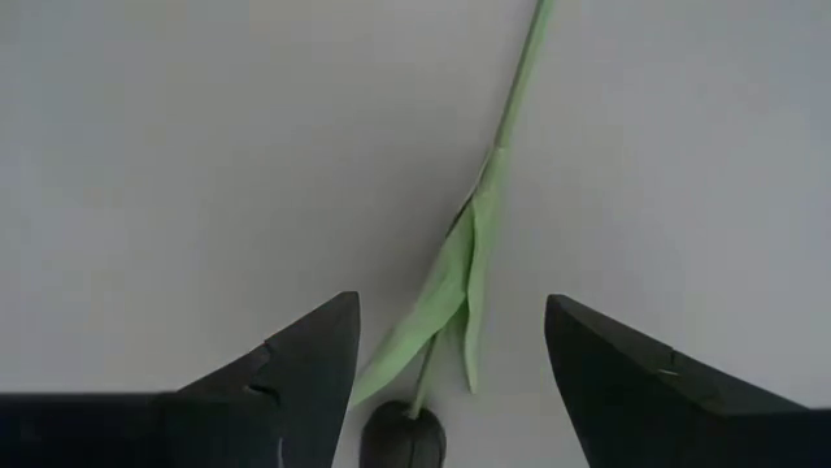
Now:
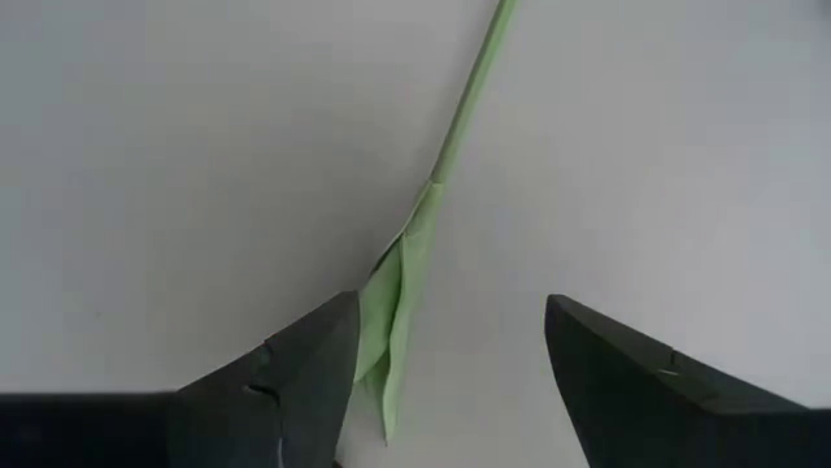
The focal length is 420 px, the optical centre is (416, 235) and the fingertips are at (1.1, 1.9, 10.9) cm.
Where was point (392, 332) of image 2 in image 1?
[469, 286]
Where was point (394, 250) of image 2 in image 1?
[466, 208]
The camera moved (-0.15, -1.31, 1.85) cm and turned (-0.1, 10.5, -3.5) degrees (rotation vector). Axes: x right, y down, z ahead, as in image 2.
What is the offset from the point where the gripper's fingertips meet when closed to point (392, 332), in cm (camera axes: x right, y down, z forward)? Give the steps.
Same point in image 1: (469, 286)
Lens distortion: small
Corrected for the turn = (469, 286) rotated by (0.1, -10.5, 3.5) degrees = (389, 286)
Disparity in y = 286 − 332 = -46 px
Pixels from centre = 286 − 235 = 51 px
Depth = (focal length × move down − pixels from centre × move ahead) / disparity = (420 × (-1.31) − 51 × 1.85) / (-46) = (-550.2 − 94.35) / (-46) = -644.55 / (-46) = 14.0 cm
Right of the camera = (x − centre x) × depth / focal length = (392 − 416) × 14.0 / 420 = -0.8 cm
Down from the camera = (y − centre y) × depth / focal length = (332 − 235) × 14.0 / 420 = 3.2 cm
Offset = (right, down, depth) − fingertips = (-0.8, 3.2, 14.0) − (1.1, 1.9, 10.9) = (-1.9, 1.3, 3.1) cm
Between the fingers? no
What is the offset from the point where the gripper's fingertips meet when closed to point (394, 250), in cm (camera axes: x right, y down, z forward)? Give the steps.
Same point in image 1: (466, 208)
Lens distortion: small
Corrected for the turn = (466, 208) rotated by (0.1, -10.5, 3.5) degrees = (390, 208)
Disparity in y = 208 − 250 = -42 px
Pixels from centre = 208 − 235 = -27 px
Depth = (focal length × move down − pixels from centre × move ahead) / disparity = (420 × (-1.31) − (-27) × 1.85) / (-42) = (-550.2 − (-49.95)) / (-42) = -500.25 / (-42) = 11.9 cm
Right of the camera = (x − centre x) × depth / focal length = (394 − 416) × 11.9 / 420 = -0.6 cm
Down from the camera = (y − centre y) × depth / focal length = (250 − 235) × 11.9 / 420 = 0.4 cm
Offset = (right, down, depth) − fingertips = (-0.6, 0.4, 11.9) − (1.1, 1.9, 10.9) = (-1.7, -1.5, 1.0) cm
Between the fingers? maybe
